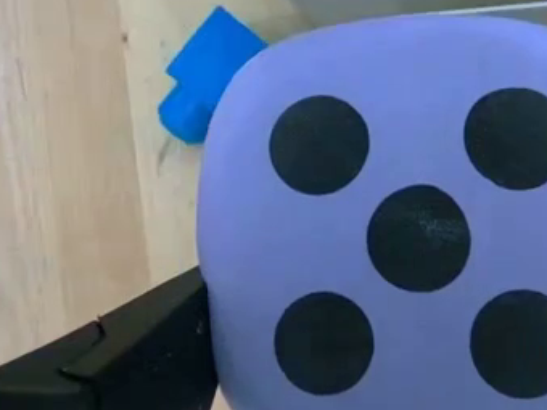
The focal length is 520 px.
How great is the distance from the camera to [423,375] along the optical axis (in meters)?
0.08

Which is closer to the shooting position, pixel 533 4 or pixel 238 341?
pixel 238 341

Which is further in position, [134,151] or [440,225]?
[134,151]

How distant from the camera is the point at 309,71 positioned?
0.279 feet

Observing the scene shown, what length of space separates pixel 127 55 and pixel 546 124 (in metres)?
0.23

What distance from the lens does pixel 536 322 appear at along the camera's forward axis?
0.07 metres

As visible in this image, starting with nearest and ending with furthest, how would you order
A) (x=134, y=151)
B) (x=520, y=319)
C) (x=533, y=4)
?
(x=520, y=319) < (x=533, y=4) < (x=134, y=151)

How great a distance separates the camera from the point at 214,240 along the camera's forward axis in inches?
3.51

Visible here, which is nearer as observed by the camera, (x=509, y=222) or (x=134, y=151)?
(x=509, y=222)

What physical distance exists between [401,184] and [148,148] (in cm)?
19.9

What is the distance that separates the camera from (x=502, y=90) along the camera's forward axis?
77 mm

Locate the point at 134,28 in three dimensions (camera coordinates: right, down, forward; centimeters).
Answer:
(-6.6, -8.7, 26.5)

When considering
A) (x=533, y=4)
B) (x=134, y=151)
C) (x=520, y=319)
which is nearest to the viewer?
(x=520, y=319)

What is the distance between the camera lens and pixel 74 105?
0.27 metres

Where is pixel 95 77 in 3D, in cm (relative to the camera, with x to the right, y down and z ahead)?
(-8.5, -6.2, 27.0)

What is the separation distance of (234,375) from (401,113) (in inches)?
2.01

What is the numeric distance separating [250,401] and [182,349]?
1.5 centimetres

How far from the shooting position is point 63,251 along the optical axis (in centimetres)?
27.2

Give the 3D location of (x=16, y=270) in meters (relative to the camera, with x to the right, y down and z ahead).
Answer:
(-0.122, 0.032, 0.278)

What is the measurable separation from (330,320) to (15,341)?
0.786 feet

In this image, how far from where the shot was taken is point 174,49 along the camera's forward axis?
26.0cm

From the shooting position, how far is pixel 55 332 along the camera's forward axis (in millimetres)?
272
